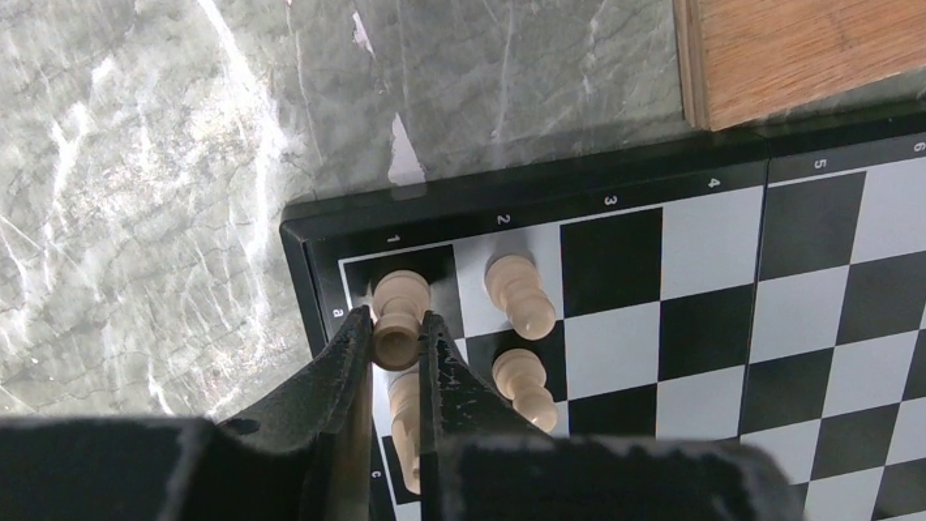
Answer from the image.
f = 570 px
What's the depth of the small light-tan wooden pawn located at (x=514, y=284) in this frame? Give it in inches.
6.1in.
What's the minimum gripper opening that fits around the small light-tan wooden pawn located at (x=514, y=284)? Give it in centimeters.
1.3cm.
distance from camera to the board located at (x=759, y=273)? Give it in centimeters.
17.8cm.
